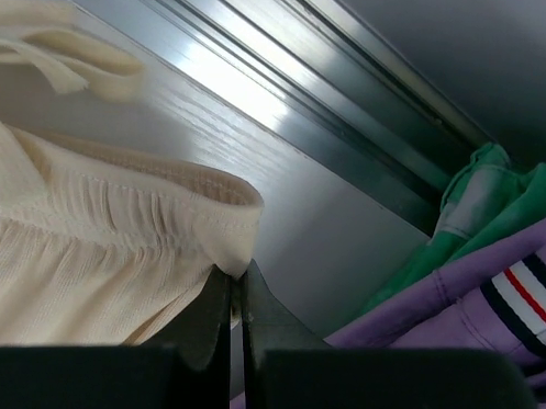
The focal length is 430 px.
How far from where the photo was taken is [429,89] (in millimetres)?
259

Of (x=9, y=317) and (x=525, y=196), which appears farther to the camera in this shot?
(x=525, y=196)

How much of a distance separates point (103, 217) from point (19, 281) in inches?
1.50

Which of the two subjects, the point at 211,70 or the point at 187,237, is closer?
the point at 187,237

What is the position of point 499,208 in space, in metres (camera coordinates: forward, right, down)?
(0.218, 0.110, 0.002)

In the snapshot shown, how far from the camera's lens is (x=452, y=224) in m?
0.222

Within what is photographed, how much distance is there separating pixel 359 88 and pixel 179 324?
190 mm

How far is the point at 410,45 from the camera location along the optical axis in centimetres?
23.0

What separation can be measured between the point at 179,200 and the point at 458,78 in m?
0.172

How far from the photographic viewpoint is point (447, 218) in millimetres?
226

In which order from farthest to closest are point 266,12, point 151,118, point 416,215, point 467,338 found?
point 416,215 → point 266,12 → point 151,118 → point 467,338

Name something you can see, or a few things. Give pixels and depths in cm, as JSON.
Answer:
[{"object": "waistband", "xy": [111, 213], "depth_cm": 14.5}]

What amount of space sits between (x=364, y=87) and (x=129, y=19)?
13.3 centimetres

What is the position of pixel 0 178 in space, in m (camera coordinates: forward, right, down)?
(0.132, -0.088, -0.009)

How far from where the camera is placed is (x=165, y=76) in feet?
0.533

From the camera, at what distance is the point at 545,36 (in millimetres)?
160

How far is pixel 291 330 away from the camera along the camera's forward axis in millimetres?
86

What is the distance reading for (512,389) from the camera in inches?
1.31
